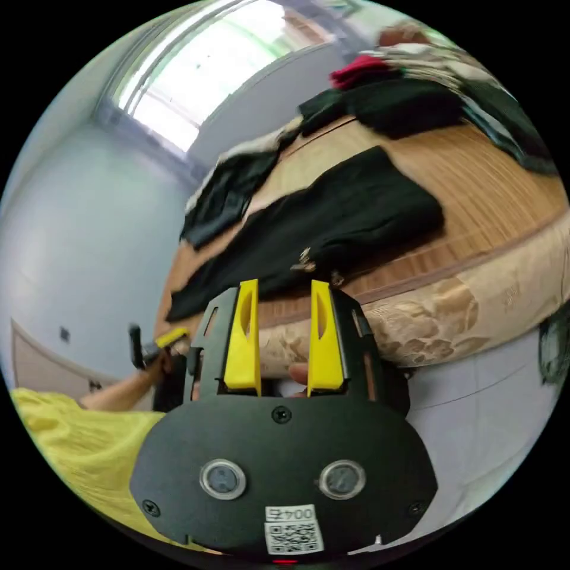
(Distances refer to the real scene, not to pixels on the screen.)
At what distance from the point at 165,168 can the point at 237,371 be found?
108.55 inches

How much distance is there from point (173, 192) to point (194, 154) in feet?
1.932

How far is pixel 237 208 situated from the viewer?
2.160ft

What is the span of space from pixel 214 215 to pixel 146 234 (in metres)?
1.209

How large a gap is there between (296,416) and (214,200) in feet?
3.168

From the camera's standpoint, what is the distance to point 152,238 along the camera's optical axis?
4.436 feet

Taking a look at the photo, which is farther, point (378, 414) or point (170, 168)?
point (170, 168)

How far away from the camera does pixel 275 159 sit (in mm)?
658

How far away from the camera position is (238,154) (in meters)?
0.688

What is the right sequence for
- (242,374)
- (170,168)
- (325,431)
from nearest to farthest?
(325,431), (242,374), (170,168)

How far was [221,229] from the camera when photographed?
2.263 ft

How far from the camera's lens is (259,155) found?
662 mm

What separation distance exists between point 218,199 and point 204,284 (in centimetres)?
49.7

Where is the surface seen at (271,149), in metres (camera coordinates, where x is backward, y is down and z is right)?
(-0.658, -0.695, -0.079)

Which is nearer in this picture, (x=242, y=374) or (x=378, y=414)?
(x=378, y=414)

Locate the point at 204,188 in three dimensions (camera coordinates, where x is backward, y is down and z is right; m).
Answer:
(-0.879, -0.640, -0.531)

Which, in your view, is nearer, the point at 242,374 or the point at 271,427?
the point at 271,427

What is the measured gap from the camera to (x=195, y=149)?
150.0 centimetres

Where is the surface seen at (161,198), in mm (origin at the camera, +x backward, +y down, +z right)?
(-1481, -1084, -1520)

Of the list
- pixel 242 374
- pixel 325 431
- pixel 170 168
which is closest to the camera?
pixel 325 431

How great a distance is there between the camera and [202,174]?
1793 mm

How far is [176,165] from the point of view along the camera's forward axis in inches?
62.08
